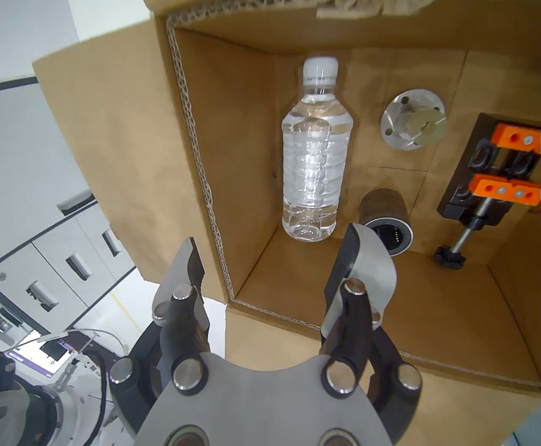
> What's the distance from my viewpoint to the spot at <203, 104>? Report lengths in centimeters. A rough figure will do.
13 centimeters.
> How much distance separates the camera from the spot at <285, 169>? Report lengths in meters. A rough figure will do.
0.23 meters.
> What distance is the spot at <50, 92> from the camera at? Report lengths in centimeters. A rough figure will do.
14 centimeters.
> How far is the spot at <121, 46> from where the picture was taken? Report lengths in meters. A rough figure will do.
0.10 meters.
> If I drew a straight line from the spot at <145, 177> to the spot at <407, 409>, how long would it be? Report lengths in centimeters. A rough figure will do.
20 centimeters.
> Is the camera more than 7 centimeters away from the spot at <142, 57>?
Yes.
